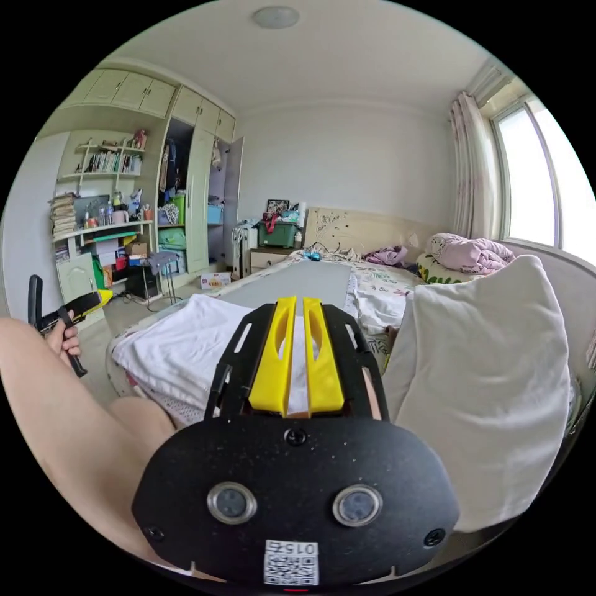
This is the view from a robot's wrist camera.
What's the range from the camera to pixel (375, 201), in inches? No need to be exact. 79in
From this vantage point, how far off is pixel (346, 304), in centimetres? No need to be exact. 72cm
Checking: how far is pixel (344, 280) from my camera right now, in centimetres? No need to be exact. 110cm
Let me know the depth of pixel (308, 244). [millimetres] 2396mm
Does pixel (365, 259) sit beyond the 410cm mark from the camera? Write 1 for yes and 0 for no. 0
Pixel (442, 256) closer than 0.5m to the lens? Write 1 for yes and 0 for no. 0
